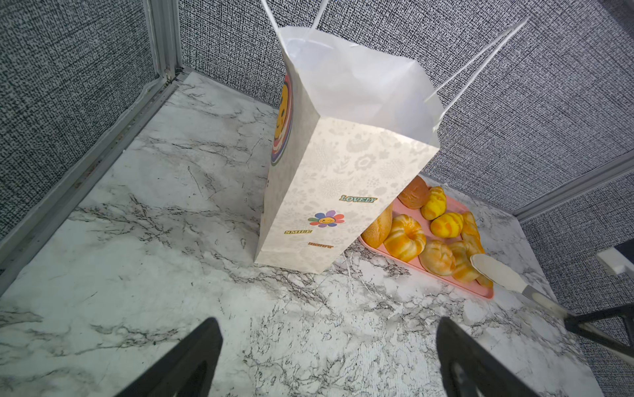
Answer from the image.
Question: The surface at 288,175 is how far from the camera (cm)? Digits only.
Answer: 20

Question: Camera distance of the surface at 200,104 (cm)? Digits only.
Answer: 45

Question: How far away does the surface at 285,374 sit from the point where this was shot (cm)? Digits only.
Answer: 29

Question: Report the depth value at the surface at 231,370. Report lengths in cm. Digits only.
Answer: 27

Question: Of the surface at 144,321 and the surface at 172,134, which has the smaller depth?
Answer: surface at 144,321

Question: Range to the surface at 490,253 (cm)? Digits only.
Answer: 63

